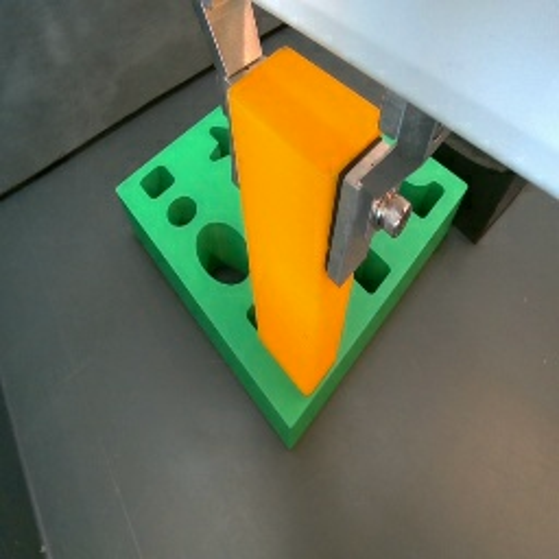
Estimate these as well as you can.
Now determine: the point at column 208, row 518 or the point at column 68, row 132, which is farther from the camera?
The more distant is the point at column 68, row 132.
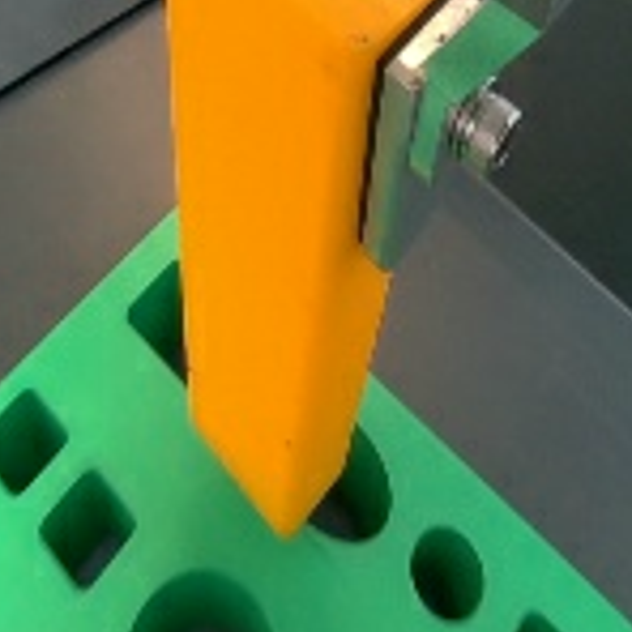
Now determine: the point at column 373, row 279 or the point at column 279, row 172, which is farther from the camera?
The more distant is the point at column 373, row 279.
